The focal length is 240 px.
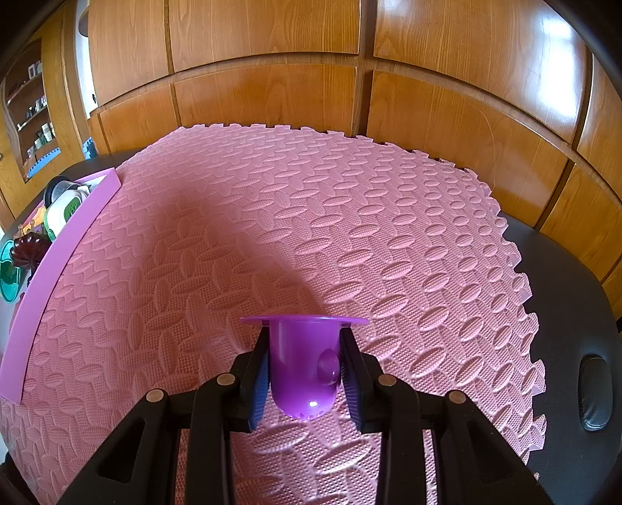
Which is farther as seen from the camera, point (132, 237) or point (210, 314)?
point (132, 237)

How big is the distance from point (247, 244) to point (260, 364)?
10.6 cm

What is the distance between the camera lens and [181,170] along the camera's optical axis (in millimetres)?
253

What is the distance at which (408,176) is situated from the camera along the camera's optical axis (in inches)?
9.89

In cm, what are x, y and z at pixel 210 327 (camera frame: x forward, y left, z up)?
(13.0, 5.6, -3.3)

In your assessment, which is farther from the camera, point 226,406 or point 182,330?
point 182,330

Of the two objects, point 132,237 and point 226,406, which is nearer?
point 226,406

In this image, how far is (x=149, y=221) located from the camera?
19.1 cm

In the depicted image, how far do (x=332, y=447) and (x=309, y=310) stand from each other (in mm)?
79

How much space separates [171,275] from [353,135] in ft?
1.111

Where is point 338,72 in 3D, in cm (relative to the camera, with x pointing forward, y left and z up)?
(26.1, -4.8, 29.4)

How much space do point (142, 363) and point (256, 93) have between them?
41.5 cm

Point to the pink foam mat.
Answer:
(350,232)

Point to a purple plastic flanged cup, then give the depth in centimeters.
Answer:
(302, 361), 9.0 centimeters

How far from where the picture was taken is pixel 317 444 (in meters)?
0.093

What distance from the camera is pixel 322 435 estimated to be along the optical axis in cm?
9.5

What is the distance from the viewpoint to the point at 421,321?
136 millimetres

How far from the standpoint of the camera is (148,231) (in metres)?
0.182

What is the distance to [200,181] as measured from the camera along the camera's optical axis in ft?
0.761
